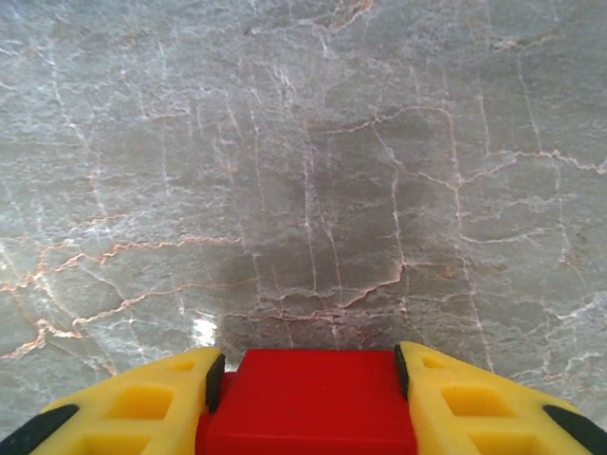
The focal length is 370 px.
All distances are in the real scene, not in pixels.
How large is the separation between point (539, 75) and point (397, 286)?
0.187ft

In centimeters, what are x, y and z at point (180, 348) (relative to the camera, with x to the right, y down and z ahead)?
(-3.6, 3.5, 10.5)

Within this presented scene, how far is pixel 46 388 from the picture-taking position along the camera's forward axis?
0.114 metres

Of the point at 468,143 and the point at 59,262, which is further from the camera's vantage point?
the point at 59,262

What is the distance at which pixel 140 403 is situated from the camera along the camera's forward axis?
0.232ft

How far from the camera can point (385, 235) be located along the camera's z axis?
3.59 inches

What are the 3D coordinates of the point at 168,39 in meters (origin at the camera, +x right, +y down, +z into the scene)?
(-0.034, -0.045, 0.090)

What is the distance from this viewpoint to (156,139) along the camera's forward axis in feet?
0.311

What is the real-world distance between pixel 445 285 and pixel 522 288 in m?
0.018

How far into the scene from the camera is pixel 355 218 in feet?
0.300

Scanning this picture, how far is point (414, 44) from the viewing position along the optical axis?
0.270 ft

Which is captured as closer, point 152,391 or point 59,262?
point 152,391

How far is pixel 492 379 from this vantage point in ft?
0.236

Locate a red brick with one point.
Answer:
(313, 411)

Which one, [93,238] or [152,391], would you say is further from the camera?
[93,238]

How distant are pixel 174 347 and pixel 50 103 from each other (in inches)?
2.91

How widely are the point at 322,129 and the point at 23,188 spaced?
8.6 cm

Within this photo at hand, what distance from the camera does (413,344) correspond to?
0.089m
